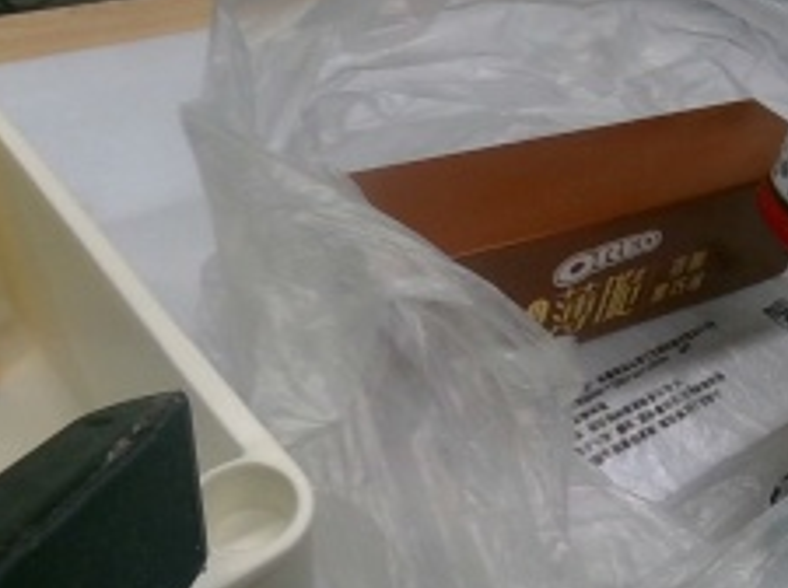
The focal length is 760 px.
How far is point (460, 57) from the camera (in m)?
0.301
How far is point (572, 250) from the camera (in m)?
0.227
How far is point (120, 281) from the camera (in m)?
0.141
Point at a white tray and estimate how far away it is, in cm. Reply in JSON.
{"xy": [85, 348], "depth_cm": 17.9}
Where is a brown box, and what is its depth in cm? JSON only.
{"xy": [597, 218], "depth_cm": 22.6}
